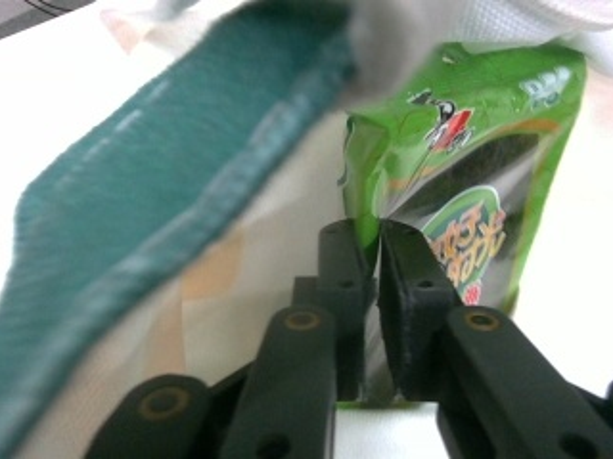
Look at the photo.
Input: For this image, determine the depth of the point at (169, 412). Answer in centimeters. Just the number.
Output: 5.8
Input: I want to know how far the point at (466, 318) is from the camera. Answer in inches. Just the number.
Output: 2.8
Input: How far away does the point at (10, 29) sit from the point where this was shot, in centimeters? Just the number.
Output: 115.4
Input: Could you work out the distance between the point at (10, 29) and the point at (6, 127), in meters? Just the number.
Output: 1.213
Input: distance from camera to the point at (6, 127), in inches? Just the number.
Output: 9.3
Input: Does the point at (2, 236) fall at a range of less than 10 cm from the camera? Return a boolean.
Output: False
